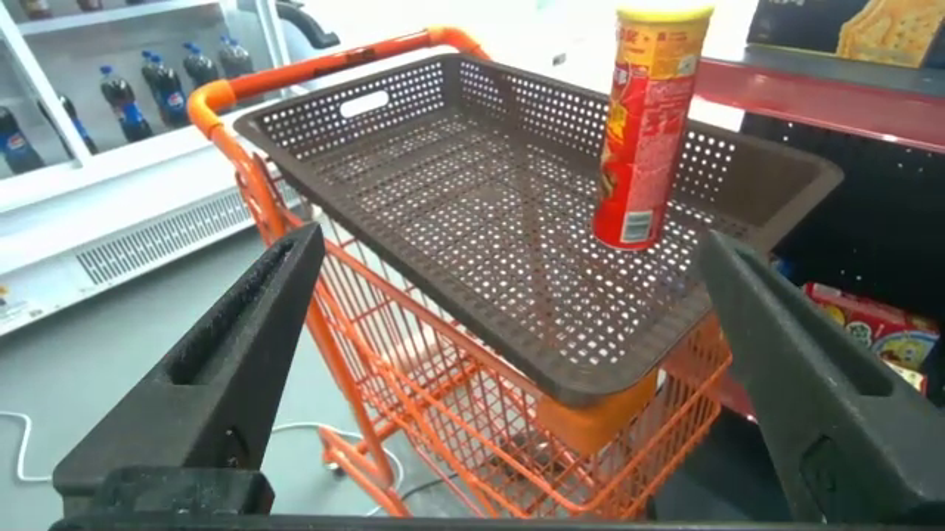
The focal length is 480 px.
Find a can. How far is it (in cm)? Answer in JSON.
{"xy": [660, 31], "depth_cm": 33.1}
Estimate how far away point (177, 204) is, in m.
1.476
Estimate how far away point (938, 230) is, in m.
0.605
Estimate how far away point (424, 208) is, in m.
0.529
